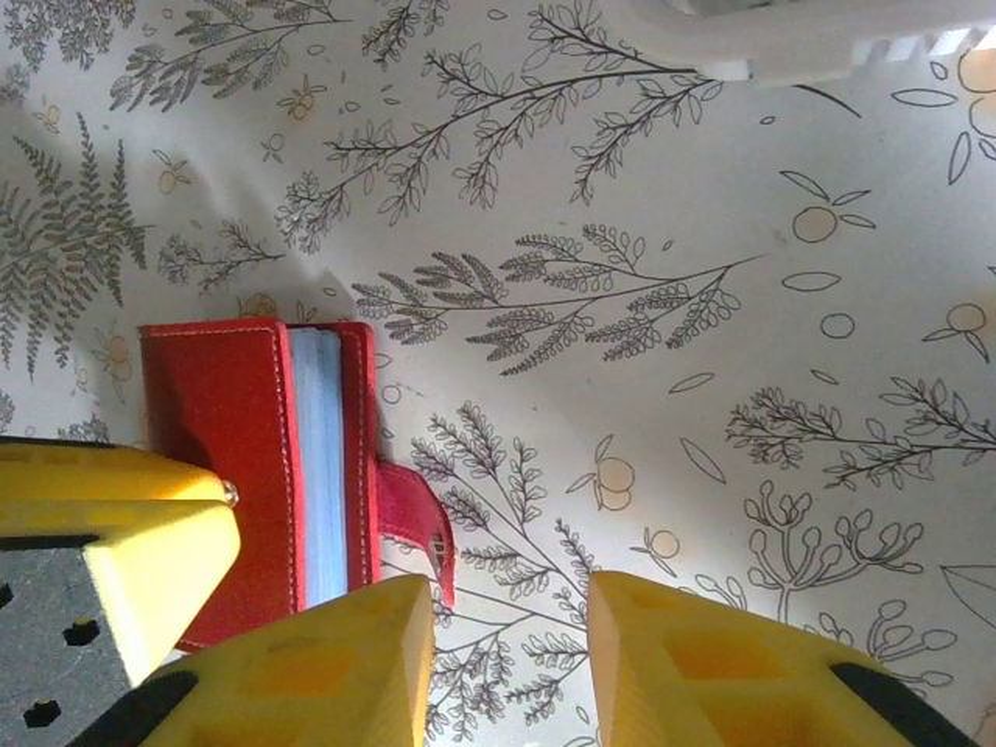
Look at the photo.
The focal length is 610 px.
range to the card holder at column 251, row 452 from gripper tips ... 10.7cm
